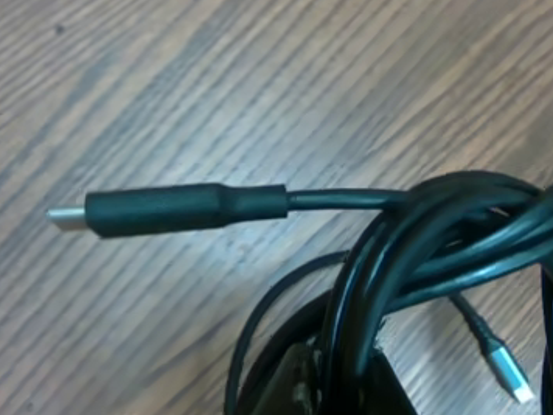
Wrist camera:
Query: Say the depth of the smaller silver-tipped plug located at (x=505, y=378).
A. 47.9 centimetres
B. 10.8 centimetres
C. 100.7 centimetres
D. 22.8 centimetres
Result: D.
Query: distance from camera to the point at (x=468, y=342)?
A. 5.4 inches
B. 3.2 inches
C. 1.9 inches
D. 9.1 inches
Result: D.
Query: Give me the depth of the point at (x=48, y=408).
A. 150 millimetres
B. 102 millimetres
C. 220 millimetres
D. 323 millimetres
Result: C.
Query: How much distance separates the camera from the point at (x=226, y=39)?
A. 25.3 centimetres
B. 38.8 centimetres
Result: A.
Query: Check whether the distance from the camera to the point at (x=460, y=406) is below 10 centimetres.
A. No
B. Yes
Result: A.
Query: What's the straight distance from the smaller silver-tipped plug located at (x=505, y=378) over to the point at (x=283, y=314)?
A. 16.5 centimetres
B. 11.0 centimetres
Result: B.
